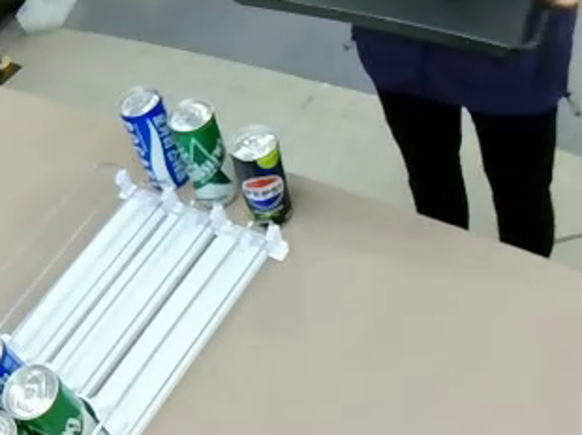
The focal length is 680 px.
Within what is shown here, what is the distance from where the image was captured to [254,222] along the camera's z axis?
776mm

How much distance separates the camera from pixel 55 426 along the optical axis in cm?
52.7

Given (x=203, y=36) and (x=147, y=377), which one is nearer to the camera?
(x=147, y=377)

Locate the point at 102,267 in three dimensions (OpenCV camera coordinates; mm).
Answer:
(-219, 56, 771)

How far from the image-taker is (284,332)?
26.99 inches

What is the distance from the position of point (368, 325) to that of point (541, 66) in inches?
19.05

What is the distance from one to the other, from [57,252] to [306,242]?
1.019 ft

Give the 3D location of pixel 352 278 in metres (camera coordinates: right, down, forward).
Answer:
(0.064, 0.063, 0.713)

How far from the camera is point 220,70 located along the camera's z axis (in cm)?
241.4

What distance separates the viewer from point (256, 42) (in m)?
2.499

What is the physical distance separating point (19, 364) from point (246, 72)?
191.2 centimetres

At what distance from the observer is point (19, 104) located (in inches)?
40.51

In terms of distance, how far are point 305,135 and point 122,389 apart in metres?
1.537

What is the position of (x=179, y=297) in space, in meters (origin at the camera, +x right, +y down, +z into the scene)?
(-0.120, 0.086, 0.727)

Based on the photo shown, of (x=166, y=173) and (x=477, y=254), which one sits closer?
(x=477, y=254)

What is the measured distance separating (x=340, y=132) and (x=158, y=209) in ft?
4.465

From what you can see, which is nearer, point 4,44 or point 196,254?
point 196,254

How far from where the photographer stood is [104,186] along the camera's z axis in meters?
0.867

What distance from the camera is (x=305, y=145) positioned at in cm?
209.9

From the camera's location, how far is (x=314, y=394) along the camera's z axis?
0.636 meters

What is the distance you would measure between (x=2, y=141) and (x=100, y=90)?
5.103 ft

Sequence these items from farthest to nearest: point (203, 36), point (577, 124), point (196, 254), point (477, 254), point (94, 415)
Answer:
point (203, 36)
point (577, 124)
point (196, 254)
point (477, 254)
point (94, 415)

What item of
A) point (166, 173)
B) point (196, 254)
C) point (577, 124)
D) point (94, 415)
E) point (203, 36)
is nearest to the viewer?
point (94, 415)
